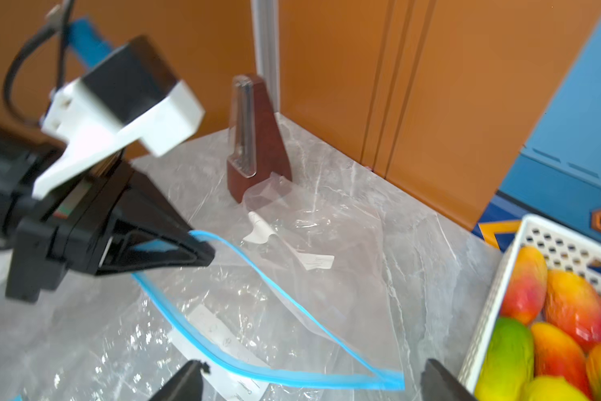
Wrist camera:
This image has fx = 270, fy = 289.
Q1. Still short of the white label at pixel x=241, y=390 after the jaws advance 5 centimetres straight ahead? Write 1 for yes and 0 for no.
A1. 1

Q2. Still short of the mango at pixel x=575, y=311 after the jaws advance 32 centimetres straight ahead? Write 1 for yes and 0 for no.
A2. 0

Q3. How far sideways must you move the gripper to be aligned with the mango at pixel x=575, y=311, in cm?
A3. 32.6 centimetres right, approximately.

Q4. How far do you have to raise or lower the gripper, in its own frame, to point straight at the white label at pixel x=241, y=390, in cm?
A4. It's 20.6 centimetres down.

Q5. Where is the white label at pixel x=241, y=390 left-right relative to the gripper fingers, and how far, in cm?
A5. From here, 8.2 centimetres left.

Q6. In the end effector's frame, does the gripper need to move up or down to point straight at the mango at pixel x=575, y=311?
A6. It's down.

